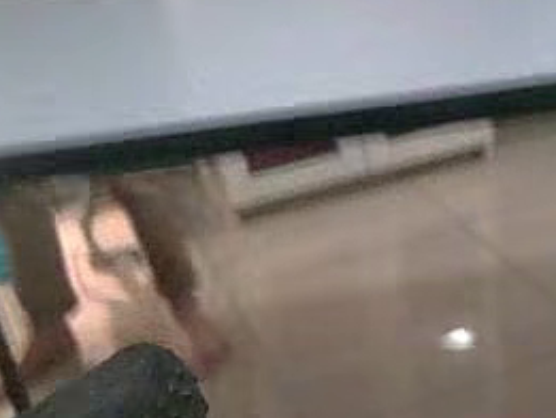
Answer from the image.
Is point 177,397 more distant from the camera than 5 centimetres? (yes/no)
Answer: yes
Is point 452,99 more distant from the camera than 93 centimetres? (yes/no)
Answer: no
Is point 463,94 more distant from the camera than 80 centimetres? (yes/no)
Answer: no
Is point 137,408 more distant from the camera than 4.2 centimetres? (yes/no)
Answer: yes
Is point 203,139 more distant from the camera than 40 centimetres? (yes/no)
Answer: yes
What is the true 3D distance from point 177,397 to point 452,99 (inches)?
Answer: 18.3 inches
